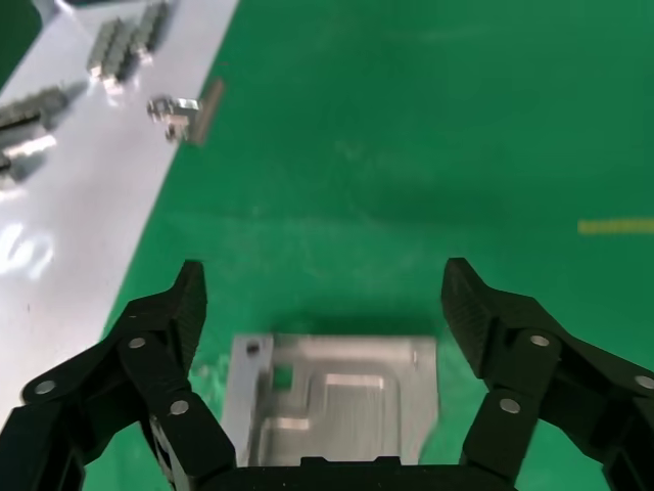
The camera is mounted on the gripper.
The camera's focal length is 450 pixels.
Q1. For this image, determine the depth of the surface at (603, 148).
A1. About 0.29 meters.

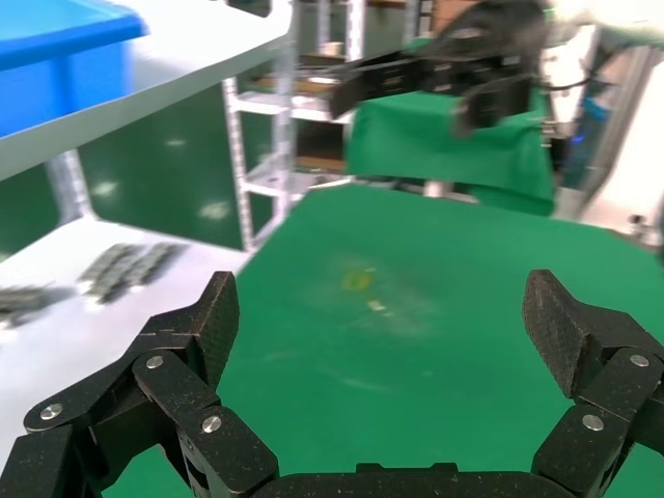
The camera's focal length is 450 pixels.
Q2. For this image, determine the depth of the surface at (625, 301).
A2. About 0.62 meters.

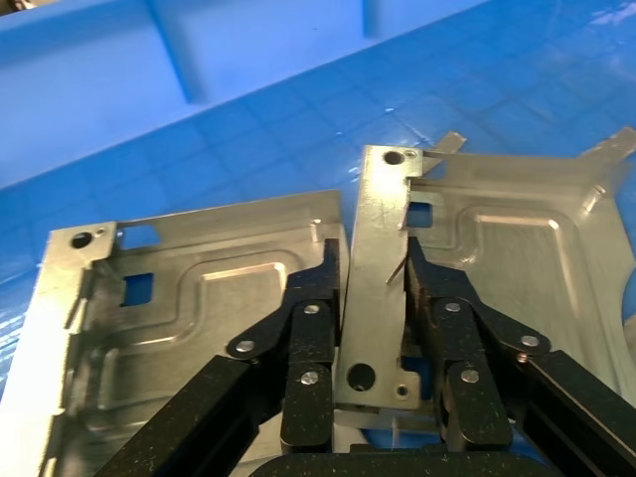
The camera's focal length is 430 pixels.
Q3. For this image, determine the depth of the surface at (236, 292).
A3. About 0.19 meters.

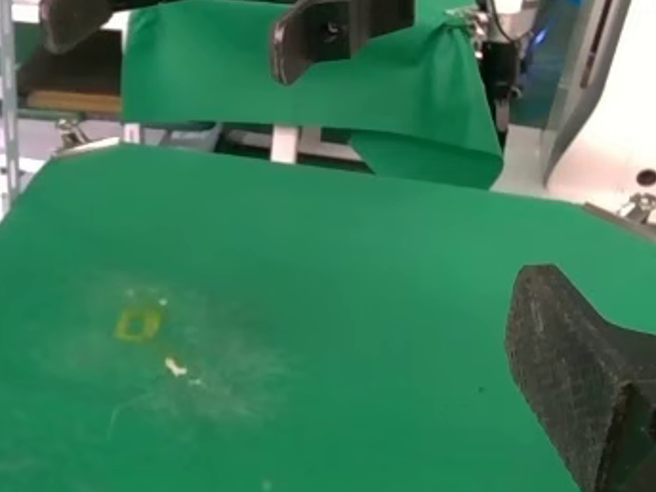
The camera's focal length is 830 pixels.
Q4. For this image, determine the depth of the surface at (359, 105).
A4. About 1.35 meters.

